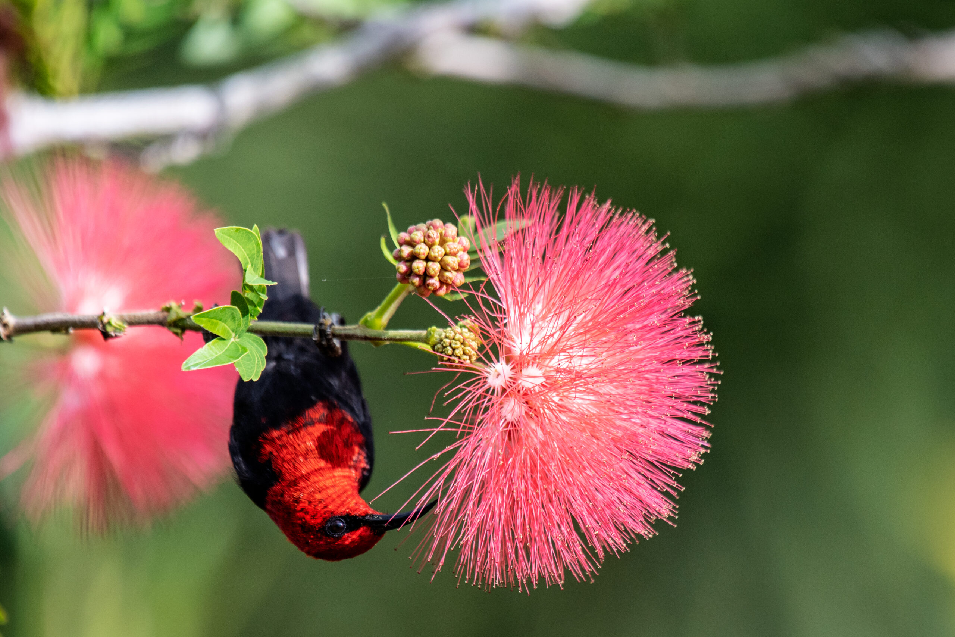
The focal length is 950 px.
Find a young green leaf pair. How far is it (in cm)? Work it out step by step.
Pixel: (236, 311)
Opposite edges: (228, 363), (253, 225)
Size in pixels = sqrt((253 - 228)**2 + (363 - 225)**2) = 140 px
Actual size ~ 3.4 cm
Depth = focal length * actual size / size in pixels = 950 * 3.4 / 140 = 23.1 cm
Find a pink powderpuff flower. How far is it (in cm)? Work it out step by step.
Pixel: (568, 395)
Opposite edges: (528, 584), (608, 203)
Size in pixels = sqrt((608 - 528)**2 + (584 - 203)**2) = 389 px
Actual size ~ 10.4 cm
Depth = focal length * actual size / size in pixels = 950 * 10.4 / 389 = 25.4 cm
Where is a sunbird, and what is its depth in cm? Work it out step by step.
Pixel: (307, 425)
Opposite edges: (269, 230), (332, 559)
Size in pixels = sqrt((332 - 269)**2 + (559 - 230)**2) = 335 px
Actual size ~ 9.5 cm
Depth = focal length * actual size / size in pixels = 950 * 9.5 / 335 = 26.9 cm
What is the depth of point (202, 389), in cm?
32.2
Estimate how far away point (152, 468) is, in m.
0.330
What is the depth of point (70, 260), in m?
0.317
